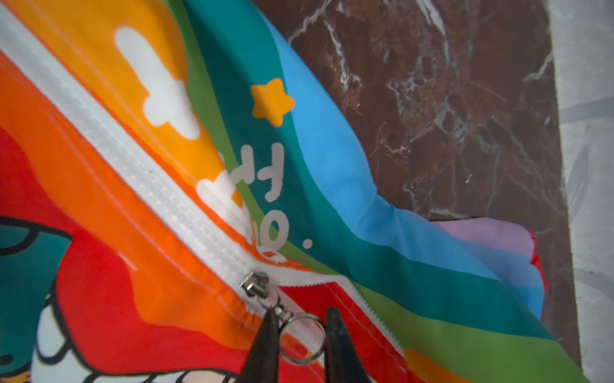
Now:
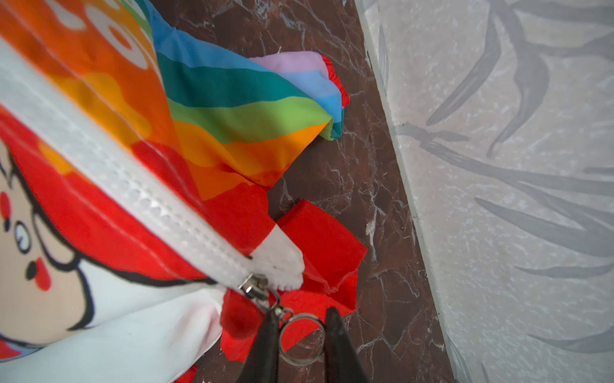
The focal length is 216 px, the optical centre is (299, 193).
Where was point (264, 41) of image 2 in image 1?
[455, 168]
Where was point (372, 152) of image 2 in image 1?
[550, 309]
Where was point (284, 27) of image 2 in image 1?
[479, 151]
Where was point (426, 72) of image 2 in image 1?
out of view
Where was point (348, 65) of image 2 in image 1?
[538, 195]
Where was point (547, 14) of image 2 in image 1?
out of view
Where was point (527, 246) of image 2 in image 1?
out of view
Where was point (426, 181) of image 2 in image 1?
out of view
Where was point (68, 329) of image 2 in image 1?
out of view
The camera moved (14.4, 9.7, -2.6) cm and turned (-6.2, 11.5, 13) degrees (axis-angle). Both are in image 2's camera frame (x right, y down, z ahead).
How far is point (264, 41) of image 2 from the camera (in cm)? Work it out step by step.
In image 1: (455, 168)
Lens distortion: small, but non-square pixels can throw off triangulation
Depth ≈ 26.8 cm
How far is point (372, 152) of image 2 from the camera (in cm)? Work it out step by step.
In image 1: (550, 309)
Lens distortion: small, but non-square pixels can throw off triangulation
Depth ≈ 35.6 cm
